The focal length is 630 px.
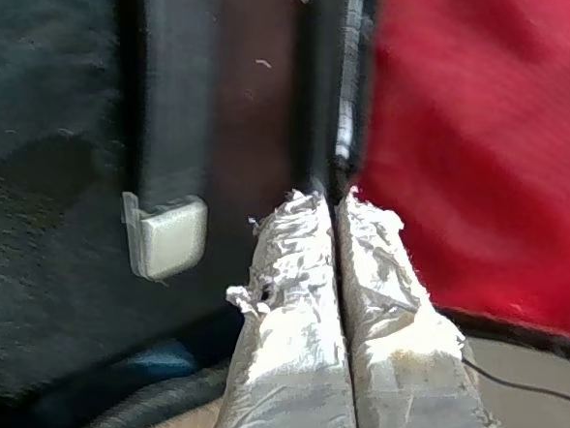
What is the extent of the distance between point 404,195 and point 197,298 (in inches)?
4.40

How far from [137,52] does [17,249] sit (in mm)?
76

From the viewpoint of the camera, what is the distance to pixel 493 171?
0.924 ft

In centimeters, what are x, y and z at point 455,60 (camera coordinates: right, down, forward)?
(7.3, -6.6, 27.5)

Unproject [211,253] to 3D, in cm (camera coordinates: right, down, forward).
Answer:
(-3.2, 1.7, 26.8)

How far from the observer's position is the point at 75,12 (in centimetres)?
19.3

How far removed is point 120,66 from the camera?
0.684 ft

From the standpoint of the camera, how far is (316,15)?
0.27 meters

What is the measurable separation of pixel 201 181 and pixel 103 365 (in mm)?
83

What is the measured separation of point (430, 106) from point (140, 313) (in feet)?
0.51

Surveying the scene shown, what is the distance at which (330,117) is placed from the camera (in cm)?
29.0

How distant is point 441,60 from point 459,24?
16 millimetres

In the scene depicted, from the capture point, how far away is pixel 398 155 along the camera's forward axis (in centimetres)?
30.1

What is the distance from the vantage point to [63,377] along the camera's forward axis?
231 mm

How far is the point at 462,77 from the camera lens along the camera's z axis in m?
0.28

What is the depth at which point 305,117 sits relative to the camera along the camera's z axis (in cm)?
28.5

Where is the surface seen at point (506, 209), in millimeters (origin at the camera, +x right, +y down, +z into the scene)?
(100, -2, 283)

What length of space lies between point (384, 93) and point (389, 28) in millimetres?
29
